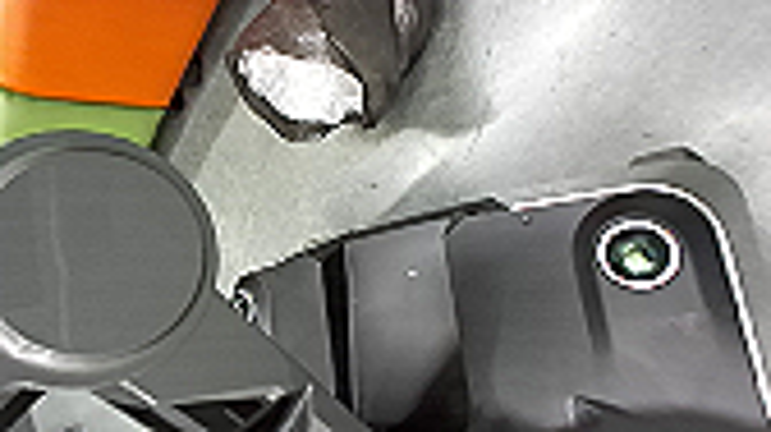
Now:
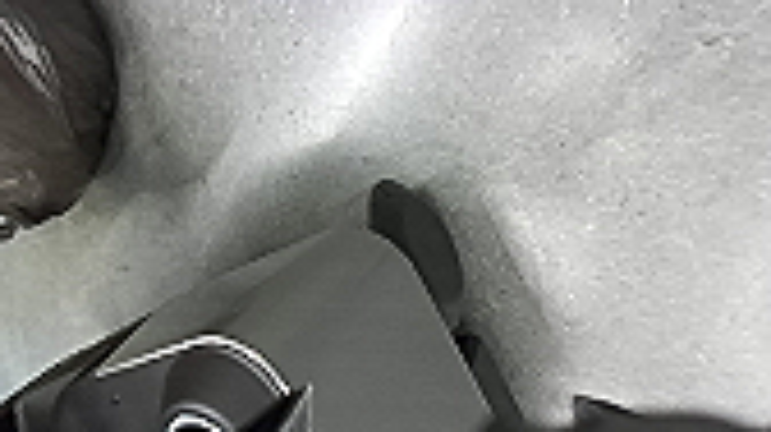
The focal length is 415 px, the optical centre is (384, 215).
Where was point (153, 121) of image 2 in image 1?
[447, 75]
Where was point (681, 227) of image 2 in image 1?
out of view
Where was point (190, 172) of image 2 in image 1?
[467, 119]
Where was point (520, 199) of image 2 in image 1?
out of view
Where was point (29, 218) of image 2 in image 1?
[368, 123]
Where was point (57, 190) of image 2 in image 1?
[382, 109]
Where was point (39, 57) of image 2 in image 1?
[408, 12]
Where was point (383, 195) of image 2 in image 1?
[690, 153]
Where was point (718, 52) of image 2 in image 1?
out of view
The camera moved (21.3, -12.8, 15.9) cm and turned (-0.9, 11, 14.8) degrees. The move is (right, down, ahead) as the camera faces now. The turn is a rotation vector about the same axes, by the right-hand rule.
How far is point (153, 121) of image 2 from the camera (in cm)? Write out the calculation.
Same point in image 1: (447, 75)
Lens distortion: small
With the camera's turn undone = (447, 75) rotated by (0.9, -11, -14.8) degrees = (329, 67)
Parallax in x = 329 − 153 = 176 px
Pixels from centre = 329 − 384 = -55 px
Depth = (focal length × move right − pixels from centre × move ahead) ÷ parallax = (415 × 21.3 − (-55) × 15.9) ÷ 176 = (8839.5 − (-874.5)) ÷ 176 = 9714 ÷ 176 = 55.2 cm
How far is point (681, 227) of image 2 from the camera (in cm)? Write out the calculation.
Same point in image 1: out of view, so can't triangulate
Estimated depth ≈ 33.2 cm
